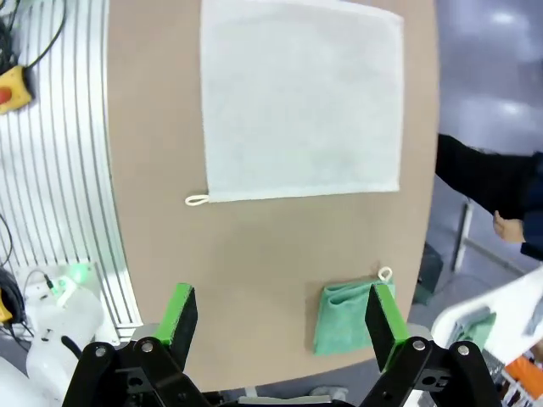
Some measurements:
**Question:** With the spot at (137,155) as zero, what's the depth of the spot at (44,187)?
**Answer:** about 91 mm

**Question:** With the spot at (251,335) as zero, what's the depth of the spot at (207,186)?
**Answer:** about -108 mm

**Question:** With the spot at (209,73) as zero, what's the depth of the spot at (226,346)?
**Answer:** about 155 mm

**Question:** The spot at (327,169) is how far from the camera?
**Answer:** about 513 mm

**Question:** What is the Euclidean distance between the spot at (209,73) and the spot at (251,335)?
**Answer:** about 485 mm

